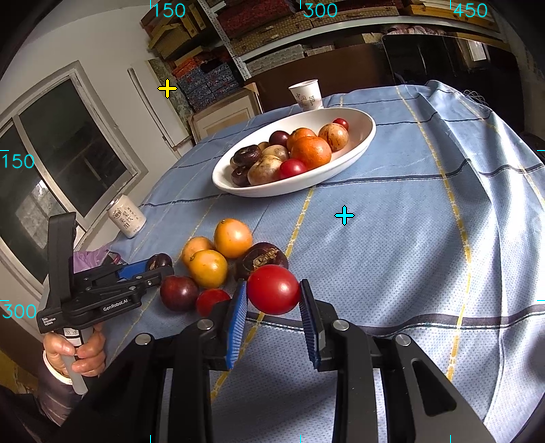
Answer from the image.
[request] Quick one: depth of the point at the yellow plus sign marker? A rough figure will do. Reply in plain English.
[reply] It's 1258 mm away.
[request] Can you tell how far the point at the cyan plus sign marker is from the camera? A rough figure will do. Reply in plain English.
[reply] About 194 mm from the camera.
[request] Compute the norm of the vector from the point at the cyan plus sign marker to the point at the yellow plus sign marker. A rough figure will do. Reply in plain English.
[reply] Somewhere around 1837 mm.
